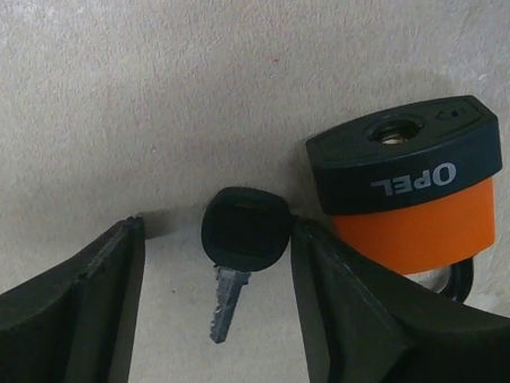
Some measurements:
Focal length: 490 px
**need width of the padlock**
4.5cm

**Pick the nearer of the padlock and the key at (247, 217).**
The padlock

